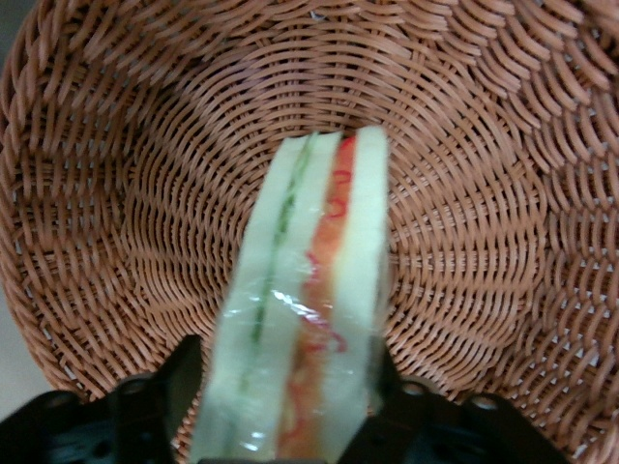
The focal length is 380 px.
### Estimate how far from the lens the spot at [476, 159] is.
6.4 inches

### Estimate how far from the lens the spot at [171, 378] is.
4.6 inches

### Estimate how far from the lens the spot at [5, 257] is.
6.8 inches

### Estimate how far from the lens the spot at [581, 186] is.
5.8 inches

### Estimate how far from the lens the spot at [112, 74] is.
6.4 inches

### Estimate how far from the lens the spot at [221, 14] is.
6.2 inches

